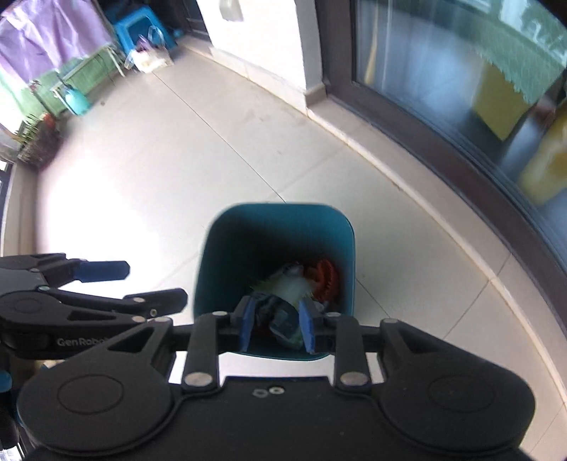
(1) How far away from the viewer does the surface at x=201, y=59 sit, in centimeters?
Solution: The camera is 106.0 cm from the surface at x=201, y=59.
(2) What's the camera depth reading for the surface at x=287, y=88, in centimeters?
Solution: 72.8 cm, roughly.
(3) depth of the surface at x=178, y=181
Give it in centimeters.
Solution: That's 71.4 cm.
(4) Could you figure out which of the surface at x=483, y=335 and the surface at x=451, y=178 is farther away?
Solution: Farther: the surface at x=451, y=178
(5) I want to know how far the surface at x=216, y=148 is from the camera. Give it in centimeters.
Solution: Somewhere near 74.3 cm.
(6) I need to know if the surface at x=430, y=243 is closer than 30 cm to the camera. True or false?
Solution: false
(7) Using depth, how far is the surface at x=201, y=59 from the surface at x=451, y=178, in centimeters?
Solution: It's about 122.5 cm.
